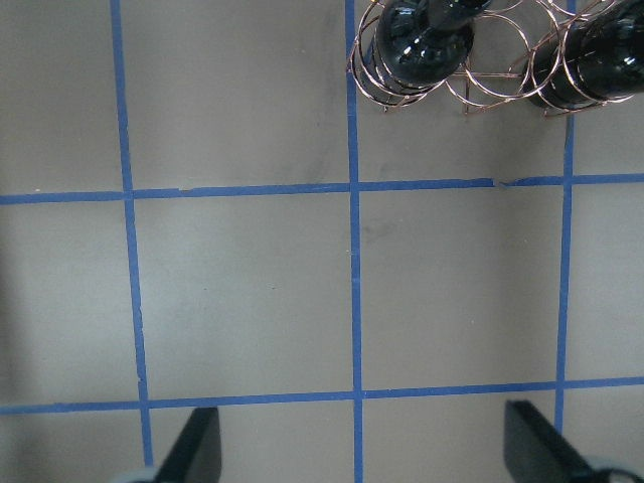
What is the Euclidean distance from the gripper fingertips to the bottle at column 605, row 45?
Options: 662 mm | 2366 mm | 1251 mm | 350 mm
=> 350 mm
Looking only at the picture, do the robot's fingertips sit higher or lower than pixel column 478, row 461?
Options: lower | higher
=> higher
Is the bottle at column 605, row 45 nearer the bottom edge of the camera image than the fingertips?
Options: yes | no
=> no
